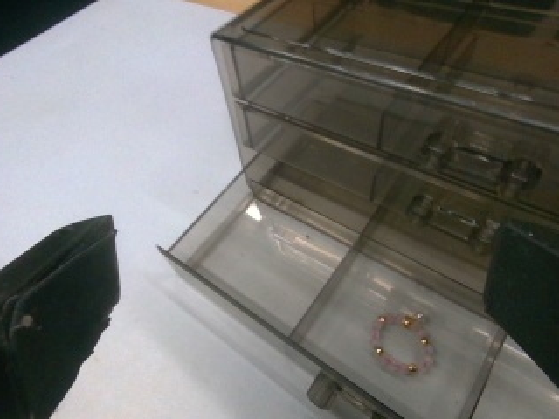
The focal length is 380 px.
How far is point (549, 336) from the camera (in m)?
0.071
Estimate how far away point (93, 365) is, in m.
0.190
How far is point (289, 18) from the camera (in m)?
0.183
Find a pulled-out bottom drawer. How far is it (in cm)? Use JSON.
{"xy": [338, 294], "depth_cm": 19.3}
